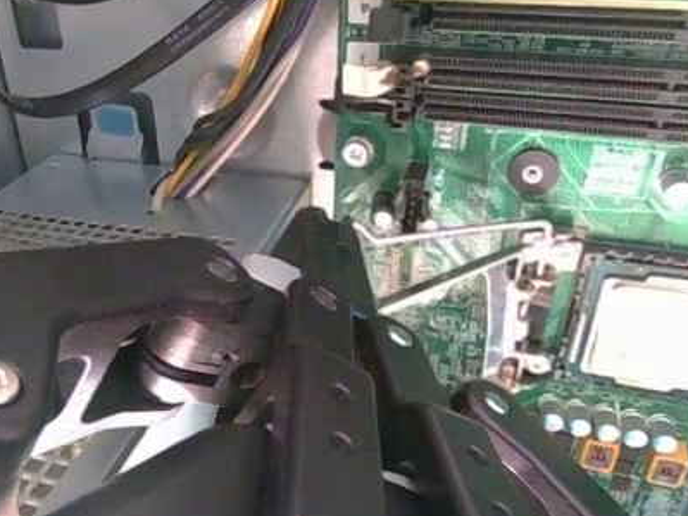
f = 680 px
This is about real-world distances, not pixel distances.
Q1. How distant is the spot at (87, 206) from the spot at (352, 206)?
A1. 73 millimetres

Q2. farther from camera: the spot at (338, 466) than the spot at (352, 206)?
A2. nope

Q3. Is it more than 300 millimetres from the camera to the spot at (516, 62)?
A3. nope

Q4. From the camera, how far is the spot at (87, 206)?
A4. 183 millimetres

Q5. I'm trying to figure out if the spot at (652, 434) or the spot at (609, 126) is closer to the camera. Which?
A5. the spot at (609, 126)

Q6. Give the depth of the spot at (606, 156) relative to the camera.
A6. 169 millimetres

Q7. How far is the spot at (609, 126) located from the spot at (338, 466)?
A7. 113 millimetres

